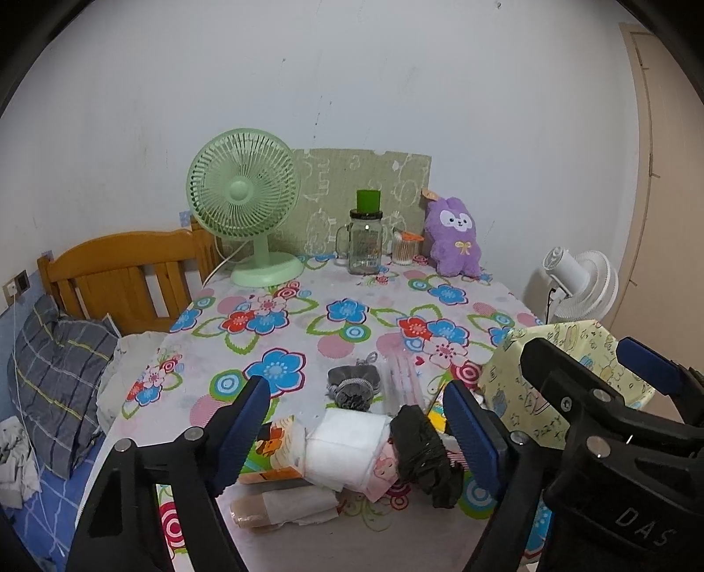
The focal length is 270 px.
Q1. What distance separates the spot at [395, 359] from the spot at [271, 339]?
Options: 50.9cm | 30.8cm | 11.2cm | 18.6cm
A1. 18.6cm

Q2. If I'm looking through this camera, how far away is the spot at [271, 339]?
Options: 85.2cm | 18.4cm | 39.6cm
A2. 39.6cm

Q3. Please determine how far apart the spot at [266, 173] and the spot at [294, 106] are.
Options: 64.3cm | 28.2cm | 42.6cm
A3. 28.2cm

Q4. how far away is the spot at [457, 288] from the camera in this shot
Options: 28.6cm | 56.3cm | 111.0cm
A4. 56.3cm

